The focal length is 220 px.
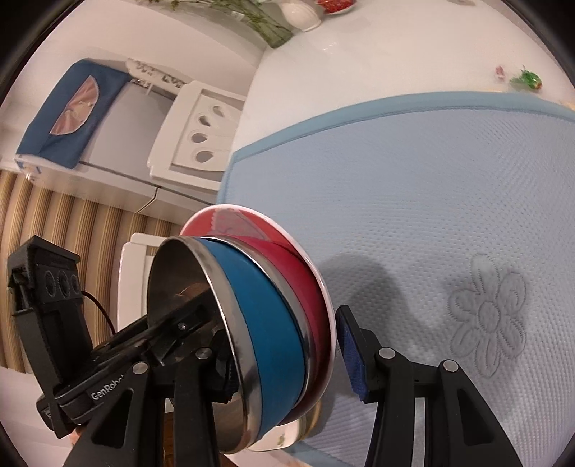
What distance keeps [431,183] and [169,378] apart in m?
0.229

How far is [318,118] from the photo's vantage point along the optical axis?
261 mm

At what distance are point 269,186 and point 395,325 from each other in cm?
23.7

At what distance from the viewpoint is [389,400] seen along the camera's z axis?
0.167ft

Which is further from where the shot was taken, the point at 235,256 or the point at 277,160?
the point at 277,160

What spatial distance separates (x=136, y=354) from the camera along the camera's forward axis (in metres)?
0.083

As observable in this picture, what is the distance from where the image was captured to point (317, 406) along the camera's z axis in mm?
192

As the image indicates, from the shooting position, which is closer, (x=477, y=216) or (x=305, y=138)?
(x=477, y=216)

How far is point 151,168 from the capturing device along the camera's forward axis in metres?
0.386

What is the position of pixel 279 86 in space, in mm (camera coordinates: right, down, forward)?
(-19, -344, 366)

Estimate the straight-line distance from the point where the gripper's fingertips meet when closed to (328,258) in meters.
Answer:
0.107

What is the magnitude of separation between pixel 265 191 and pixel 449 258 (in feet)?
0.801

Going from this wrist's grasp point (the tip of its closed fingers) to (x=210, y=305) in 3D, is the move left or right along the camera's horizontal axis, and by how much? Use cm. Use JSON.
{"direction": "left", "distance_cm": 4.9}

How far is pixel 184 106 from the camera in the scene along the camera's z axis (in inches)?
16.61

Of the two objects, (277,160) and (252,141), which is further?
(252,141)

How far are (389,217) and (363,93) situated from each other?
7.36 inches

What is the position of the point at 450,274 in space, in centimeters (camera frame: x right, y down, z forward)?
(13.1, 1.8, 14.6)

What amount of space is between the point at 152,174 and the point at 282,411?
48.1 cm

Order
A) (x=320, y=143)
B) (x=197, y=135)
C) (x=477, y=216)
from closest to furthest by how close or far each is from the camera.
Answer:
(x=477, y=216) < (x=320, y=143) < (x=197, y=135)

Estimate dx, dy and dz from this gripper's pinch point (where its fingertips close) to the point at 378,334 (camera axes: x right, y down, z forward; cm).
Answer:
(7.8, 3.7, 4.7)

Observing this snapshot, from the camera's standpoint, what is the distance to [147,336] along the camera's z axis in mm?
90

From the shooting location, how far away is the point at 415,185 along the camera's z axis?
0.174m

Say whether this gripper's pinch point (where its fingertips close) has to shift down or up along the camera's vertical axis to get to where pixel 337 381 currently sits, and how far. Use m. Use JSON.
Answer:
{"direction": "down", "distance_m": 0.091}

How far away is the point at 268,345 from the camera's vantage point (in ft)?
0.252

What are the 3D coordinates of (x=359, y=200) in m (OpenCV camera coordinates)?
(0.071, -0.052, 0.211)

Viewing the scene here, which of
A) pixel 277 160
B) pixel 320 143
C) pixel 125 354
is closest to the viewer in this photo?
pixel 125 354

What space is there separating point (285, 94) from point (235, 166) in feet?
0.572
